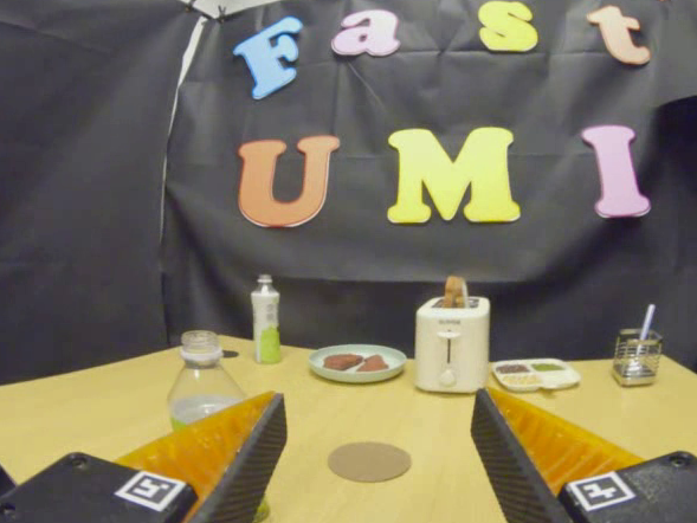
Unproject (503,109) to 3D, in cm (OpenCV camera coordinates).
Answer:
(41.6, -47.7, 90.1)

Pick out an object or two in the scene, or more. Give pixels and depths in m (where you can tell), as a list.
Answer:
- round brown coaster (369, 462): 0.380 m
- white toaster (452, 344): 0.601 m
- small white tray (535, 374): 0.618 m
- pale green plate (357, 362): 0.779 m
- clear bottle (201, 386)
- wire holder (637, 357)

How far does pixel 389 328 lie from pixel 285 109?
2.657 feet

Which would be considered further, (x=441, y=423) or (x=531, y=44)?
(x=531, y=44)

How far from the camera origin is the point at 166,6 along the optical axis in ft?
3.291

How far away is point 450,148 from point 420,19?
0.543m

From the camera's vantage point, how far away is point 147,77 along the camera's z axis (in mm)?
1013

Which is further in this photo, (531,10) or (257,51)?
(257,51)

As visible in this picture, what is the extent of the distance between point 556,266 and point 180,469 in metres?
0.940

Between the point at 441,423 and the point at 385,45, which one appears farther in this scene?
the point at 385,45

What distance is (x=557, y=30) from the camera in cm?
82.2

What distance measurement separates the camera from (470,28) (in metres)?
0.910

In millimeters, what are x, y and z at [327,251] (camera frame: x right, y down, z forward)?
(-57, -30, 1006)

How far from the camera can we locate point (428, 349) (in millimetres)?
623

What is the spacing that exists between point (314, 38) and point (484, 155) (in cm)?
75.5

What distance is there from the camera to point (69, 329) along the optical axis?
79.0cm

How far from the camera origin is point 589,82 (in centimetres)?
79.2

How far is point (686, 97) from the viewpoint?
60.9cm
